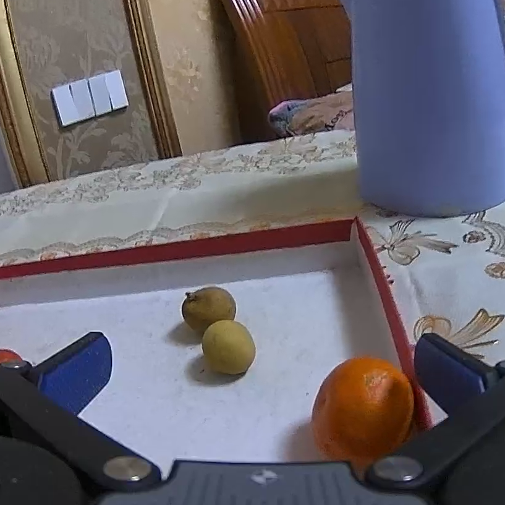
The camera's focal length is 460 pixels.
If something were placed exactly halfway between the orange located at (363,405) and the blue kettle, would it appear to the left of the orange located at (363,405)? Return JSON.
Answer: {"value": "no"}
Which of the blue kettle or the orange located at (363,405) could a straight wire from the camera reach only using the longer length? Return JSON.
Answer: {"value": "the blue kettle"}
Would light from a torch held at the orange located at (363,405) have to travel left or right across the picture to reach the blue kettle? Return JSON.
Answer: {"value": "right"}
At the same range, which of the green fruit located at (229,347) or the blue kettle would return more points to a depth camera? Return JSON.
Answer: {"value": "the blue kettle"}
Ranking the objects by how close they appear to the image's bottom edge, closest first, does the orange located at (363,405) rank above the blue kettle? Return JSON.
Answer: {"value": "yes"}
